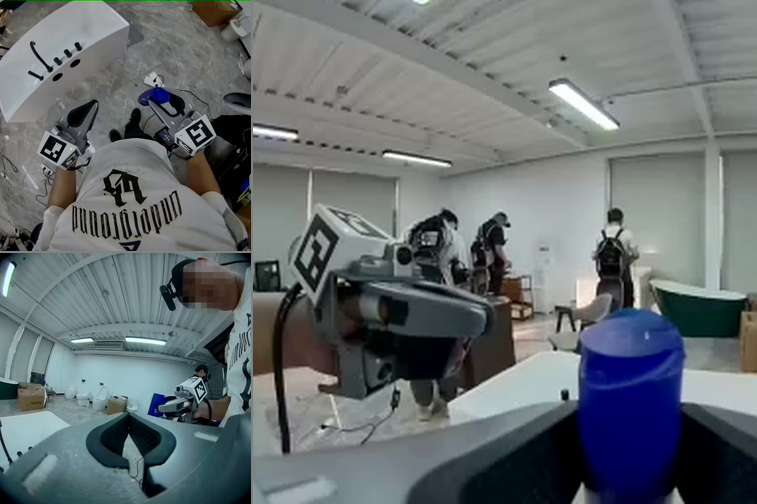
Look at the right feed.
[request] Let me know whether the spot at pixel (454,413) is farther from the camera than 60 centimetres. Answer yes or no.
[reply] Yes.
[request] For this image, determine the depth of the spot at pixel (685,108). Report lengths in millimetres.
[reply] 3045 millimetres.
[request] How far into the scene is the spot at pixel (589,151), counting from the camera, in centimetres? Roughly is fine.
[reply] 477 centimetres.
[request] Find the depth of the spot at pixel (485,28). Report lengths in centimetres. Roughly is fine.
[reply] 222 centimetres.
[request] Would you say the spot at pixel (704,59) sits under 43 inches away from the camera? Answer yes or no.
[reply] No.
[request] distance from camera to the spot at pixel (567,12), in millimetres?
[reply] 1889 millimetres.
